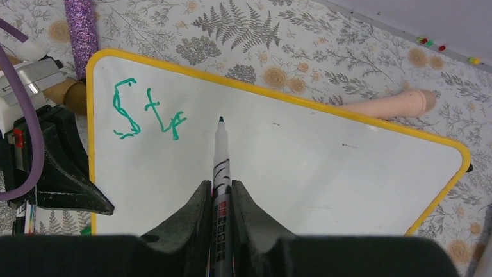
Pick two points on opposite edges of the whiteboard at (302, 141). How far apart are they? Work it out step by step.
Actual size ≈ 33.6 cm
Edges: (90, 142), (454, 141)
Apparent size = √((454 - 90)² + (142 - 141)²) = 364 px
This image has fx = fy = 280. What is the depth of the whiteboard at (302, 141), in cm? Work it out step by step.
Depth = focal length × actual size / apparent size = 280 × 33.6 / 364 = 25.8 cm
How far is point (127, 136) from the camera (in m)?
0.272
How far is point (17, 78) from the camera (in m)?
0.185
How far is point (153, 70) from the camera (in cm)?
23.7
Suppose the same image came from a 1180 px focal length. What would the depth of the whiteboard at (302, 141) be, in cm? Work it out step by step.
Depth = focal length × actual size / apparent size = 1180 × 33.6 / 364 = 108.9 cm
